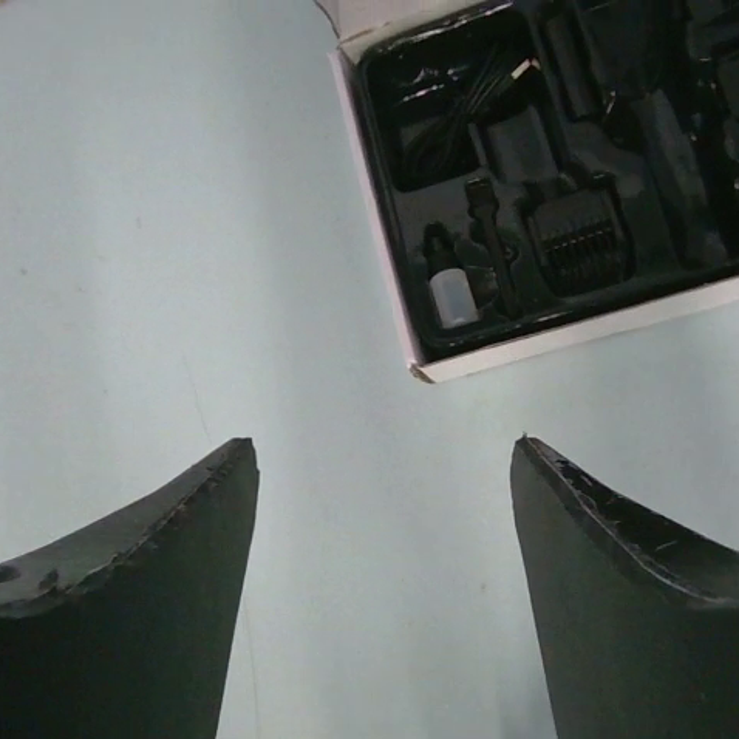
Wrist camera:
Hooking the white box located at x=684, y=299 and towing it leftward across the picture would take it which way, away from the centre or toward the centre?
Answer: Toward the centre
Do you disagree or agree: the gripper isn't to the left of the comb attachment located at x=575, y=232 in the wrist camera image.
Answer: Disagree
